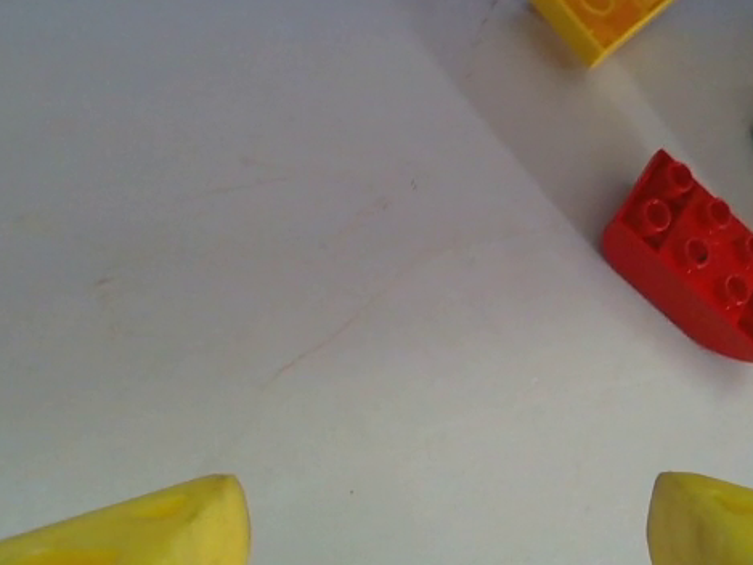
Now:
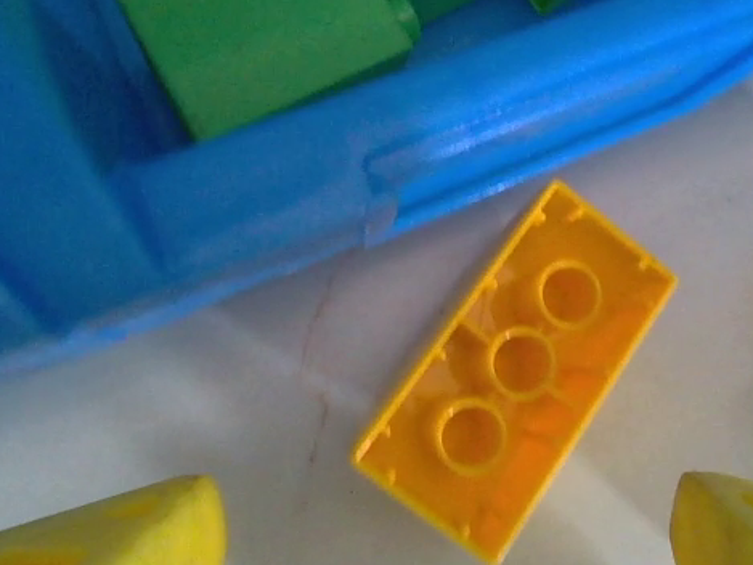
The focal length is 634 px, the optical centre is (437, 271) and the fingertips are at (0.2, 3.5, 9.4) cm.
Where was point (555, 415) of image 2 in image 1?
[640, 4]
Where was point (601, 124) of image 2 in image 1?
out of view
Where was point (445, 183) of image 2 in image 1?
out of view
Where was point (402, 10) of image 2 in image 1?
out of view
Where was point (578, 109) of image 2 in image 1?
out of view
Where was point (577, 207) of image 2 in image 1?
out of view
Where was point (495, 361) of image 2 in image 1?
out of view
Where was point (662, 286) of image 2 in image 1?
out of view
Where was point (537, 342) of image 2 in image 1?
out of view
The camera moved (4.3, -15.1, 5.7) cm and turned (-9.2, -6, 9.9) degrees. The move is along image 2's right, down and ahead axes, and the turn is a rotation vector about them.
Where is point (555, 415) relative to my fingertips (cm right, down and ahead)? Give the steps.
Same point in image 1: (640, 4)
Lens distortion: small
Corrected for the turn = (640, 4) rotated by (9.2, 6, -9.9) degrees = (673, -182)
Parallax in y = -182 - 415 = -597 px
Pixels from centre = -182 - 271 = -453 px
Depth = (focal length * move down - pixels from centre * move ahead) / parallax = (634 * (-15.1) - (-453) * 5.7) / (-597) = (-9573.4 - (-2582.1)) / (-597) = -6991.3 / (-597) = 11.7 cm
Right of the camera = (x - centre x) * depth / focal length = (555 - 437) * 11.7 / 634 = 2.2 cm
Down from the camera = (y - centre y) * depth / focal length = (415 - 271) * 11.7 / 634 = 2.7 cm
Offset = (right, down, depth) - fingertips = (2.2, 2.7, 11.7) - (0.2, 3.5, 9.4) = (2.0, -0.8, 2.3) cm
If I closed now, would that point be between the fingertips? no
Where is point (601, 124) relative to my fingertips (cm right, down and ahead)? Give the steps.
Same point in image 1: out of view, so can't triangulate
Depth: about 11.4 cm
Right of the camera = (x - centre x) * depth / focal length = (601 - 437) * 11.4 / 634 = 2.9 cm
Down from the camera = (y - centre y) * depth / focal length = (124 - 271) * 11.4 / 634 = -2.6 cm
Offset = (right, down, depth) - fingertips = (2.9, -2.6, 11.4) - (0.2, 3.5, 9.4) = (2.7, -6.1, 2.0) cm
If I closed now, would that point be between the fingertips? no
